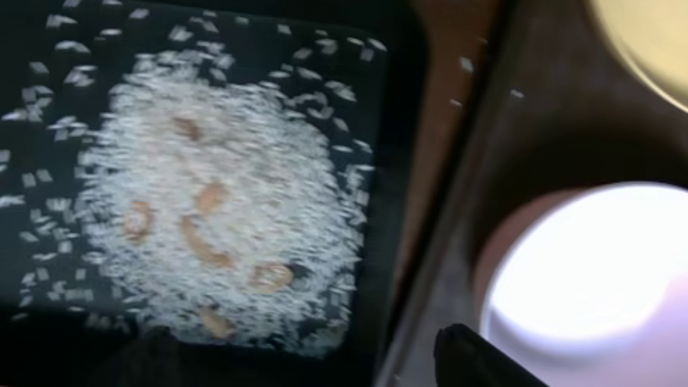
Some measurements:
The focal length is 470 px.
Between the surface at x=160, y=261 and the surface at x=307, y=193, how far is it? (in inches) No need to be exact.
~3 inches
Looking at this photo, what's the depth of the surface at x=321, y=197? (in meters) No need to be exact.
Estimated at 0.23 meters.
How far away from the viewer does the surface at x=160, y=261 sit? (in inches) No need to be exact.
Approximately 9 inches.
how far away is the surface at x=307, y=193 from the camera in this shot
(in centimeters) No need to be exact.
Roughly 23 centimeters from the viewpoint.
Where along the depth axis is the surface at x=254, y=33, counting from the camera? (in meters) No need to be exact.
Approximately 0.21 meters.
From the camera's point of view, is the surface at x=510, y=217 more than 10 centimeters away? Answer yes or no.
yes
